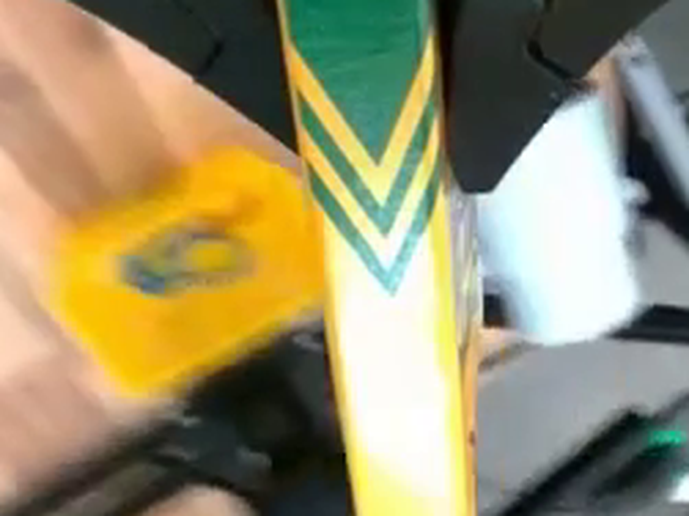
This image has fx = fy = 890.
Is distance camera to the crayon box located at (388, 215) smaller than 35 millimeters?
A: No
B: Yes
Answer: A: No
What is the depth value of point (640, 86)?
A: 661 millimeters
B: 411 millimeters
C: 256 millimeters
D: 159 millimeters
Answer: A: 661 millimeters
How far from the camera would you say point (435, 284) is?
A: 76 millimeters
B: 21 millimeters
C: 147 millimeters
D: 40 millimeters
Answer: A: 76 millimeters
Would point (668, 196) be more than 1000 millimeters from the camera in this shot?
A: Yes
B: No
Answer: B: No
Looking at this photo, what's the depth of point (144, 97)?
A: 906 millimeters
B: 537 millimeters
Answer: B: 537 millimeters
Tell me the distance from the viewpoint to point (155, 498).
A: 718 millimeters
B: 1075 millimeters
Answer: A: 718 millimeters
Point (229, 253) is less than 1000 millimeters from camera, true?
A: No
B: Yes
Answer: B: Yes
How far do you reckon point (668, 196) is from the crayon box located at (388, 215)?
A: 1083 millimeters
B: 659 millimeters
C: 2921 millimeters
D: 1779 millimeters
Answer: B: 659 millimeters
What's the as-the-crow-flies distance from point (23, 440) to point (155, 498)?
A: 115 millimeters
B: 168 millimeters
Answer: A: 115 millimeters
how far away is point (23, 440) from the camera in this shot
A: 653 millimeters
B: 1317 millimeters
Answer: A: 653 millimeters
